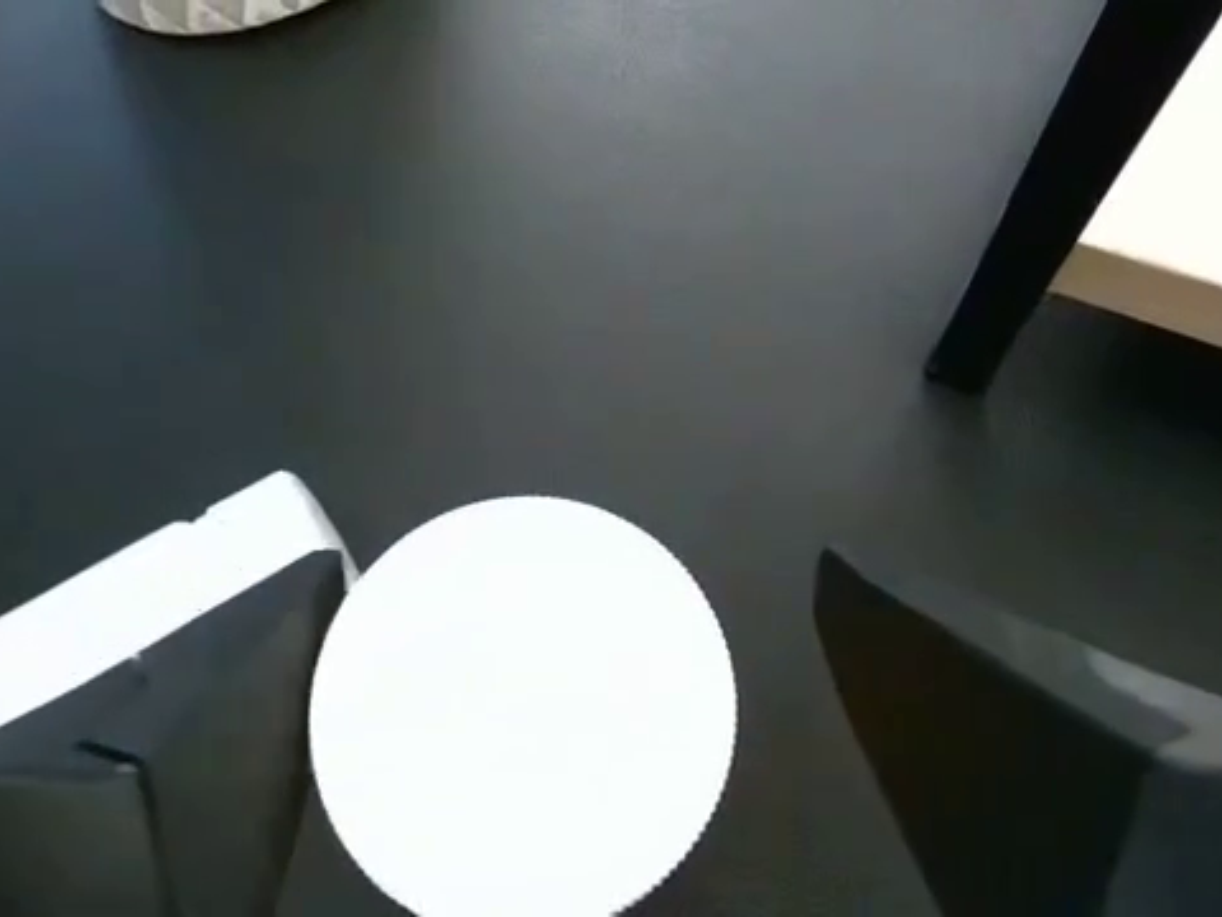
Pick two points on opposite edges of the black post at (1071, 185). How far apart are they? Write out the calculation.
Actual span ≈ 1.1 cm
Opposite edges: (1030, 159), (1099, 203)
Apparent span = √((1099 − 1030)² + (203 − 159)²) = 82 px
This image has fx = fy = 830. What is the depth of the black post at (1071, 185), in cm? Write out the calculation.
Depth = focal length × actual span ÷ apparent span = 830 × 1.1 ÷ 82 = 11.1 cm
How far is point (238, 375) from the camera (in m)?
0.194
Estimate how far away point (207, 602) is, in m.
0.135
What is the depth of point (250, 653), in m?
0.076
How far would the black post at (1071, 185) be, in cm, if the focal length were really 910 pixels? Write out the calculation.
Depth = focal length × actual span ÷ apparent span = 910 × 1.1 ÷ 82 = 12.2 cm
